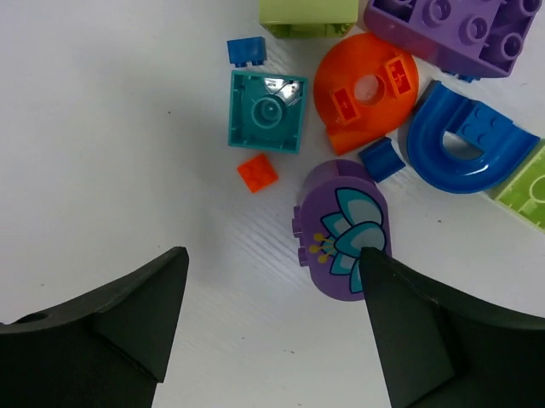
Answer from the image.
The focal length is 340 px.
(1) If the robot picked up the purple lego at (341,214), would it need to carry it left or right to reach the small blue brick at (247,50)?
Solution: Left
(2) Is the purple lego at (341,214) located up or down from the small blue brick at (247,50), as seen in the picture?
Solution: Down
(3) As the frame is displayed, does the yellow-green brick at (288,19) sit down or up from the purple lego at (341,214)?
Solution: Up
